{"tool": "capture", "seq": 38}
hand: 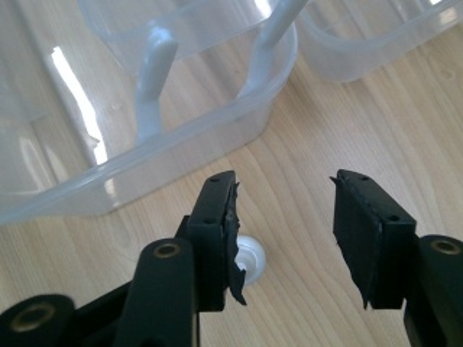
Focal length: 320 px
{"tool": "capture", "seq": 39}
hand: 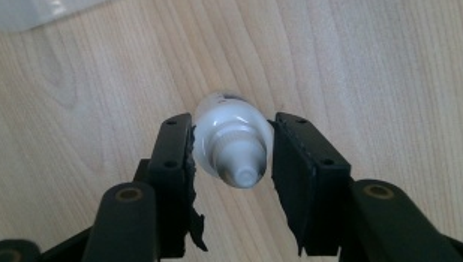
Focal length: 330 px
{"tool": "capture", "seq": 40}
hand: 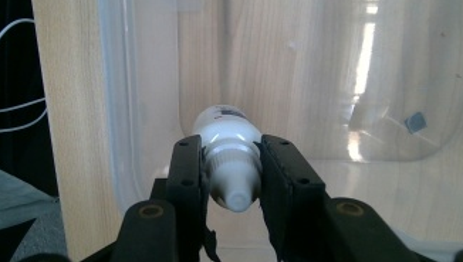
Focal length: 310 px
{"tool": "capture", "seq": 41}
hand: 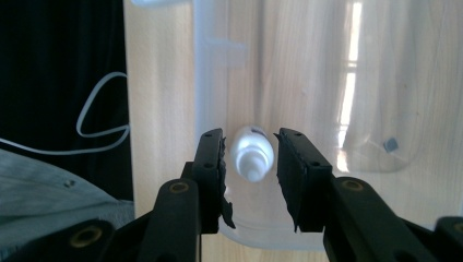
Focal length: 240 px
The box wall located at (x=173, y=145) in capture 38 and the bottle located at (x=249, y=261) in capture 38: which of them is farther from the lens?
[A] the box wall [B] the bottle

[B] the bottle

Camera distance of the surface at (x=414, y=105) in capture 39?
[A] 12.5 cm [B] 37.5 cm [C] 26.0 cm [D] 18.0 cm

[D] 18.0 cm

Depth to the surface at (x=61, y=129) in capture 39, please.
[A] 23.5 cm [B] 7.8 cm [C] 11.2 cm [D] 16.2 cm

[D] 16.2 cm

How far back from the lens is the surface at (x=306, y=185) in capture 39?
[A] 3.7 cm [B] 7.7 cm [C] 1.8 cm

[B] 7.7 cm

